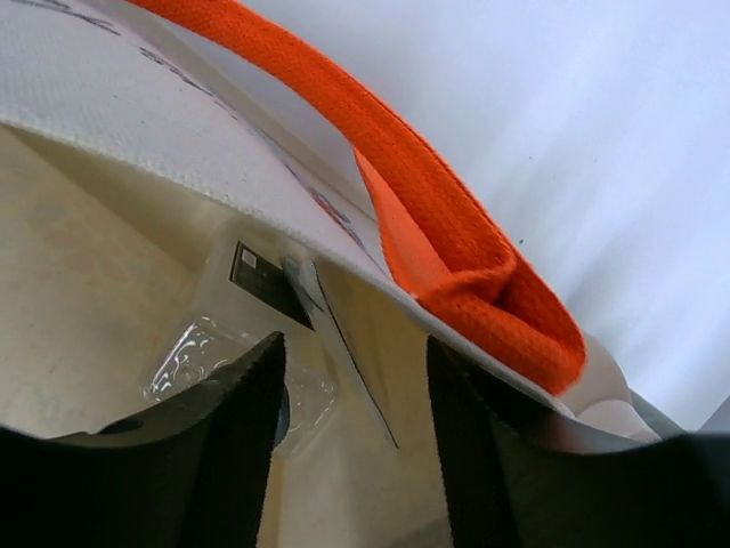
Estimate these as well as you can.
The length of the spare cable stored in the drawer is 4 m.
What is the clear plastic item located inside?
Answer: A pale fabric bag
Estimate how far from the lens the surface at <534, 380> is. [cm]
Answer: approx. 9.2 cm
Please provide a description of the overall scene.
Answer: The view looks into a pale fabric bag with an orange strap attached near its rim. Inside lies a clear plastic item with a dark label, beside a thin, flat object. Two black gripper fingers extend into view from the bottom, and a white surface is visible beyond the bag.
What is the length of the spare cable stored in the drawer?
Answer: 4 m
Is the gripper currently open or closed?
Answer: The gripper is open.
